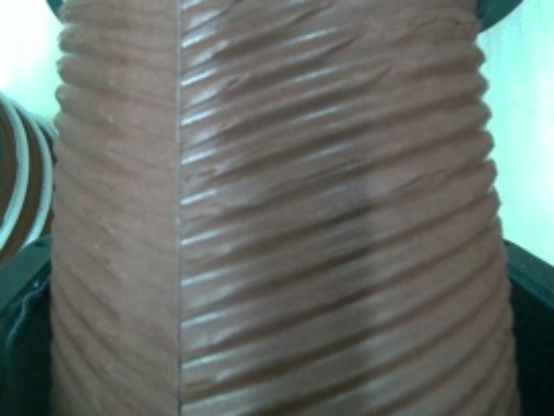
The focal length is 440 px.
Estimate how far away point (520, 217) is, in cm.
14.5
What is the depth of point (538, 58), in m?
0.15
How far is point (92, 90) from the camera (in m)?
0.06
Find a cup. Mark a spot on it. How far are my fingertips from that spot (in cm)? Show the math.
Where the fingertips would meet: at (259, 252), depth ≈ 11.4 cm
Cup: at (280, 231), depth ≈ 5.1 cm
Forward = object depth - fingertip depth = 5.1 - 11.4 = -6.3 cm
Right of the fingertips ≈ -0.3 cm
Down from the fingertips ≈ -0.6 cm
Distance = √(forward² + right² + down²) = √((-6.3)² + (-0.3)² + (-0.6)²) = 6.3 cm
